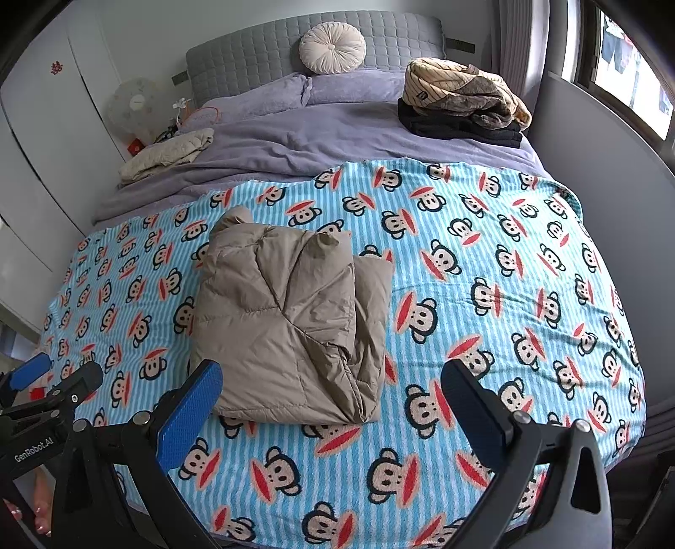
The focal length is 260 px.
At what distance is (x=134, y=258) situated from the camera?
53.5cm

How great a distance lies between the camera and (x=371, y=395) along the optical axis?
0.298 metres

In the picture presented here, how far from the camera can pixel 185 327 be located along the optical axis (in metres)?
0.422

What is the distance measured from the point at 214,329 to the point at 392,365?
260 millimetres

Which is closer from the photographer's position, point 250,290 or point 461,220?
point 250,290

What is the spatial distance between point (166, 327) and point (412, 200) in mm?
566

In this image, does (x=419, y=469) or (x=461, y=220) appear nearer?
(x=419, y=469)

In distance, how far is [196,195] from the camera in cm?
61.8

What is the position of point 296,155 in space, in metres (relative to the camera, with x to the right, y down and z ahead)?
(-0.095, -0.352, 0.626)

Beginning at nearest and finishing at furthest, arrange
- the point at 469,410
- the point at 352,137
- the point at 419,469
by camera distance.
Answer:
the point at 469,410
the point at 419,469
the point at 352,137

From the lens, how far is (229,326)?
0.323 m

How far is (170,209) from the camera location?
1.962ft

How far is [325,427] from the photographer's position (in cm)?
32.2

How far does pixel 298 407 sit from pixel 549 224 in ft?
2.223

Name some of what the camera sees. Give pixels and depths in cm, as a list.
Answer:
- tan puffer jacket [291, 325]: 31.6 cm
- blue monkey-print blanket [506, 296]: 39.7 cm

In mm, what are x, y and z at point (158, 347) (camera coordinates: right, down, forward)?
(-329, 114, 404)

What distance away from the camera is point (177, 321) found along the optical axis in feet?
1.410

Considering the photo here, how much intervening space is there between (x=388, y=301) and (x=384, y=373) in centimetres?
9.9
